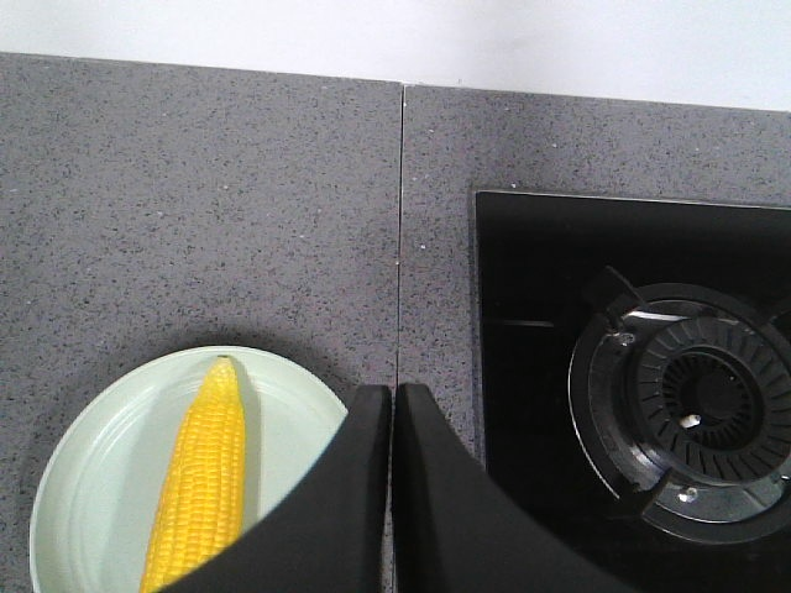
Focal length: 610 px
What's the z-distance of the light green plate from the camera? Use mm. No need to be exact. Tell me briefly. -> That's 366 millimeters.
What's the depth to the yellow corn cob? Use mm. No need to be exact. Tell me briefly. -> I'd say 341 millimeters.
